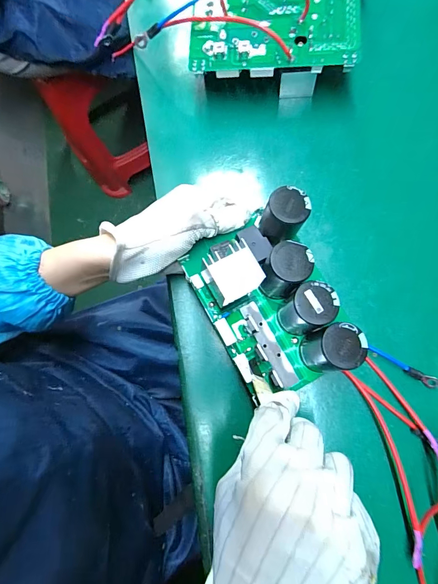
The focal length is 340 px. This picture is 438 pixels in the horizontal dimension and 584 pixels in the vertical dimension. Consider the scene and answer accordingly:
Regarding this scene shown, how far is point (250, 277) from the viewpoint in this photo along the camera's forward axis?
0.279 m

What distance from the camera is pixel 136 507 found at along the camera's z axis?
29.5 cm

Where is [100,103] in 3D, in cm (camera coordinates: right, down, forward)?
(-40.8, -64.7, 117.0)

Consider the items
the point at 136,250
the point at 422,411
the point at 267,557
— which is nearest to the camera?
the point at 267,557

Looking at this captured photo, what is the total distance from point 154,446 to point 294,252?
27.8 cm

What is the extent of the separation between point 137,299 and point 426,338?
33.7cm

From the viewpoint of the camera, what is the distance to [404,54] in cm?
36.7

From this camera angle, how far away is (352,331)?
9.68 inches

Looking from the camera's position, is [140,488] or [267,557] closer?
[267,557]

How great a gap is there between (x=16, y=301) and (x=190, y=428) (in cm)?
19.1

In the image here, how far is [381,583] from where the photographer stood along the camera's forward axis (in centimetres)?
28.2

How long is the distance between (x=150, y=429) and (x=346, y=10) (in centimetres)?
47.6

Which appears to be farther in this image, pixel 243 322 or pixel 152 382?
pixel 152 382

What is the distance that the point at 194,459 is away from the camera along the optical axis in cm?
31.1

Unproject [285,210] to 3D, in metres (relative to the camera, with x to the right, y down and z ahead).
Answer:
(0.052, -0.063, 0.266)

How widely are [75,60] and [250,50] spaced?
1.601 ft

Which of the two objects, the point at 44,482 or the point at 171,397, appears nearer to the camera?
the point at 44,482

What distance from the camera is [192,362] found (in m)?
0.326

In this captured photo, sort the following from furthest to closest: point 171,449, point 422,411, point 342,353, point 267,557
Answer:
point 171,449, point 422,411, point 342,353, point 267,557

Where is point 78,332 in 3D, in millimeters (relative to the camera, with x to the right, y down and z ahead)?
(-173, 51, 422)

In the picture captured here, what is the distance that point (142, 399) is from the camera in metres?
0.413

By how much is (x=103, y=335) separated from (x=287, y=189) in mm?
274

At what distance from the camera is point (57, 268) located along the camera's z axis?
0.295 meters
